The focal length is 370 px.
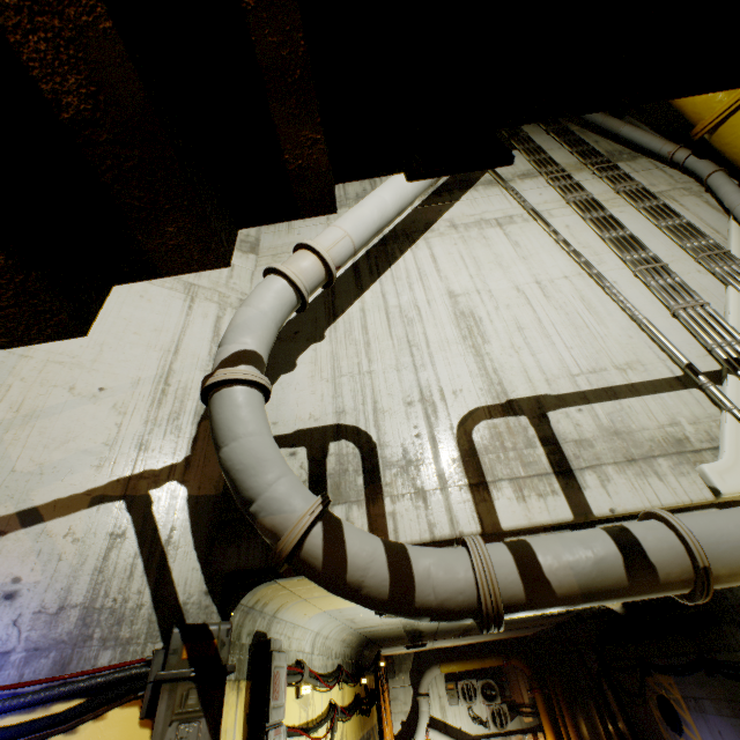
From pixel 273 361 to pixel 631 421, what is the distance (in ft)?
14.1

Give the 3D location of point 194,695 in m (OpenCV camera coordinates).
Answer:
(-1.25, 2.33, 2.64)

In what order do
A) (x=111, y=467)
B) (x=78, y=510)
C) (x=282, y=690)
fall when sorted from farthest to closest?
(x=282, y=690)
(x=111, y=467)
(x=78, y=510)

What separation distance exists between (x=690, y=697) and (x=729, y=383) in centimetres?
1053

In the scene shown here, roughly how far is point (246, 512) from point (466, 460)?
2184 mm

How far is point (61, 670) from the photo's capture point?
8.72ft

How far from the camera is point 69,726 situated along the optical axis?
97.3 inches

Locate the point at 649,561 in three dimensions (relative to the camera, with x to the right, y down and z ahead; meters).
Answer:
(1.97, 1.35, 2.61)

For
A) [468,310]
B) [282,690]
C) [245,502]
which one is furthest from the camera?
[468,310]

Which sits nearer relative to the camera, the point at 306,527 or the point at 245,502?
the point at 306,527

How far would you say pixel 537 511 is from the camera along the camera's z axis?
345 centimetres

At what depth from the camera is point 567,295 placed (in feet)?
17.1

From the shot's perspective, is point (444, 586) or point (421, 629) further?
point (421, 629)

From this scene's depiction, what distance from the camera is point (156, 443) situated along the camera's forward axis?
3.92 meters

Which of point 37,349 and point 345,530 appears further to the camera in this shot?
point 37,349

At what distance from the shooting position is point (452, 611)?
103 inches

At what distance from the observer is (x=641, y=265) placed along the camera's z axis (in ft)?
17.2

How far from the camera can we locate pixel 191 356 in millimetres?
4773

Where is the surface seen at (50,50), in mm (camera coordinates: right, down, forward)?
(-686, -686, 794)

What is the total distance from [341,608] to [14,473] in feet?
13.7

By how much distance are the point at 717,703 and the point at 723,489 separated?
31.5 feet

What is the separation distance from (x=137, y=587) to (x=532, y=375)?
4488mm

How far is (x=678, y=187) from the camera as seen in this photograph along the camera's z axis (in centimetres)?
660
